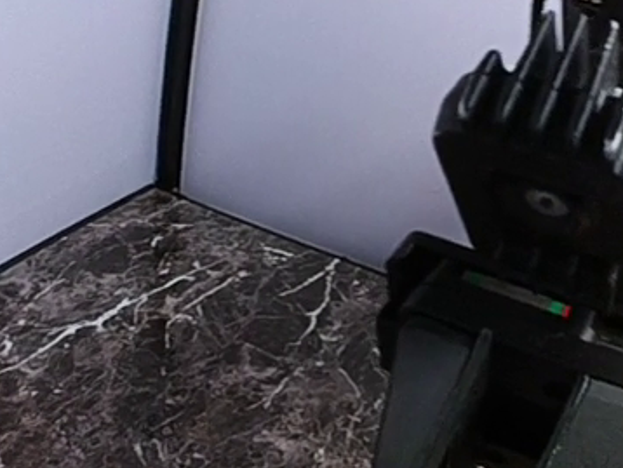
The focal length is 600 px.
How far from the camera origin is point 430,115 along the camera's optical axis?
71.4cm

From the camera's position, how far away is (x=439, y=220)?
2.503ft

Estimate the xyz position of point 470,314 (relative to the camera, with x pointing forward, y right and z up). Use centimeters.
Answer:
(14.0, 3.8, -2.0)

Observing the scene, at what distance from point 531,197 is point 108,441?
457 millimetres

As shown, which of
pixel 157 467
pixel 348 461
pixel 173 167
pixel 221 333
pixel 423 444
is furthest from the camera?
pixel 173 167

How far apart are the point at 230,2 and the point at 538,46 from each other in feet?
2.556

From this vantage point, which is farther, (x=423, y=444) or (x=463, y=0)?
(x=463, y=0)

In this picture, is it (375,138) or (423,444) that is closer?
(423,444)

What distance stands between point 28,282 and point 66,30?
291 mm

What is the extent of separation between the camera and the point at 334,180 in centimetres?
81.2

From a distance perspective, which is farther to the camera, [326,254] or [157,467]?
[326,254]

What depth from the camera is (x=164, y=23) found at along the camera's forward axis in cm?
79.7

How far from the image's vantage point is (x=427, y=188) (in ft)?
2.475

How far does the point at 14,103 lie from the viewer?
1.998ft

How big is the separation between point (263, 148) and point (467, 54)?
1.066 ft

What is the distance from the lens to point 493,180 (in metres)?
0.089

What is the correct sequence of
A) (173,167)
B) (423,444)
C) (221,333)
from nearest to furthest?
(423,444), (221,333), (173,167)

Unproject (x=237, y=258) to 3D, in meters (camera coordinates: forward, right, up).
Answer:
(0.730, -0.091, -0.030)

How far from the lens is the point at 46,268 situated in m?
0.645

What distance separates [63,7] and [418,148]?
46.7 centimetres

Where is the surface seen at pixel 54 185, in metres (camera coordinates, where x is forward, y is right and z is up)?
(0.713, -0.327, 0.058)

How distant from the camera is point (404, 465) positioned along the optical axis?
0.124m
